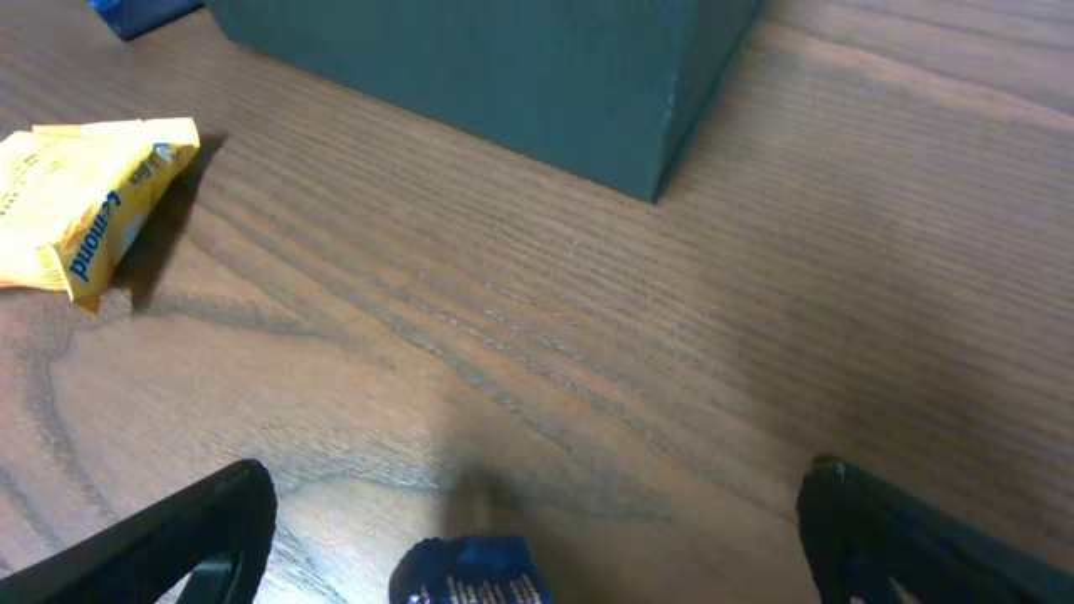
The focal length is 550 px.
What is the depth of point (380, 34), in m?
0.178
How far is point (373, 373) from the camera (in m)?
0.163
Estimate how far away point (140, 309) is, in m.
0.178
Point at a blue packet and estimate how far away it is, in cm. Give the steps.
Pixel: (467, 569)
Edges: (396, 569), (536, 569)
Size in the image = 536 - 396 = 140 px
True size: about 3.1 cm
Depth = focal length * true size / size in the image = 550 * 3.1 / 140 = 12.2 cm
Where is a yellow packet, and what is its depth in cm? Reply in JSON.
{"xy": [88, 173], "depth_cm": 17.6}
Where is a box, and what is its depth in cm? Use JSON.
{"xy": [579, 81], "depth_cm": 15.2}
